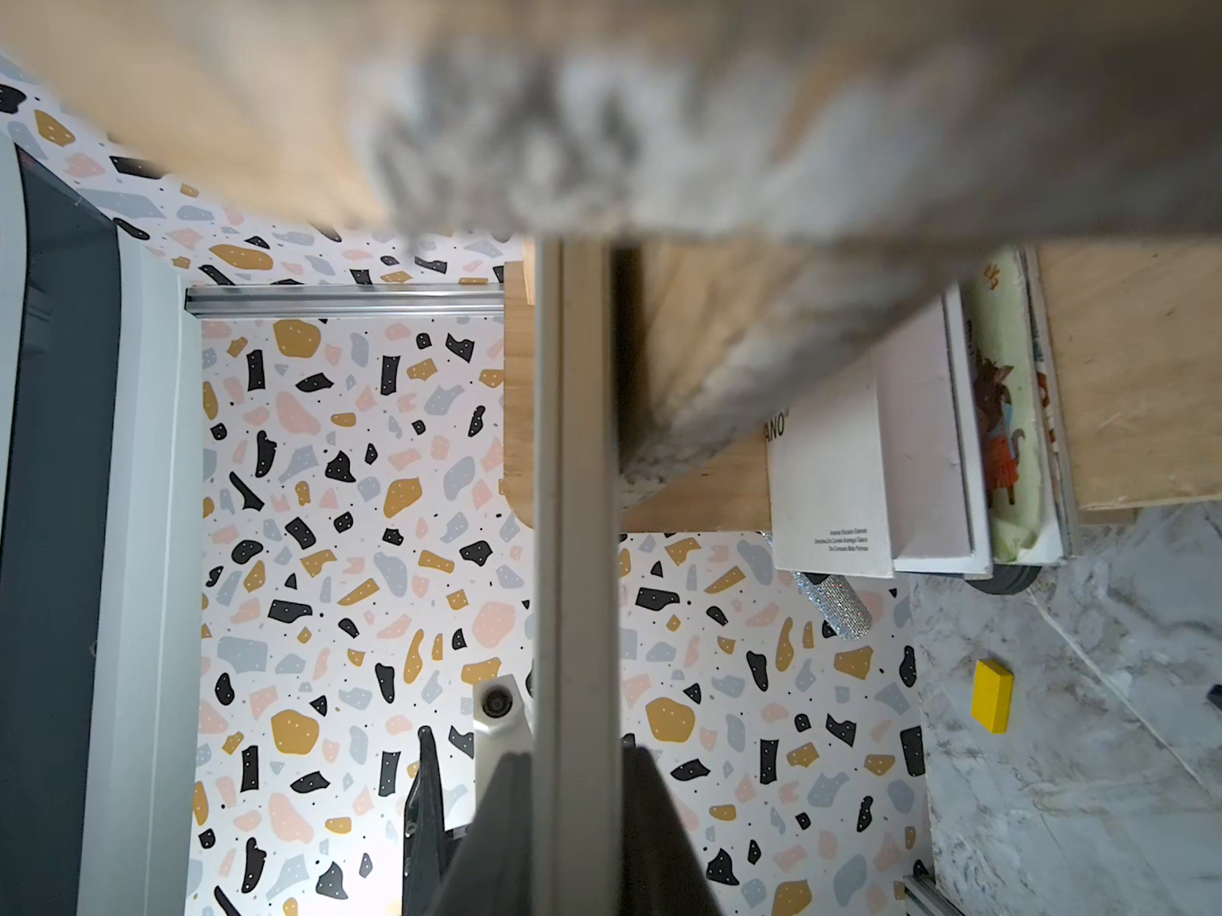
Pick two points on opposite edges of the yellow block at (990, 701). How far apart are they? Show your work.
Actual size ~ 6.6 cm
Endpoints: (988, 730), (995, 661)
Apparent size = sqrt((995 - 988)**2 + (730 - 661)**2) = 69 px
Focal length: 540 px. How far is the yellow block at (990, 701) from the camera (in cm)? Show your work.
Distance = focal length * actual size / apparent size = 540 * 6.6 / 69 = 51.7 cm
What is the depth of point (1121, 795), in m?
0.43
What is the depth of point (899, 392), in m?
0.26
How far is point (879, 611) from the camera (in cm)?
74.1
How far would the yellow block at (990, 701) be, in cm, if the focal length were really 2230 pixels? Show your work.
Distance = focal length * actual size / apparent size = 2230 * 6.6 / 69 = 213.3 cm
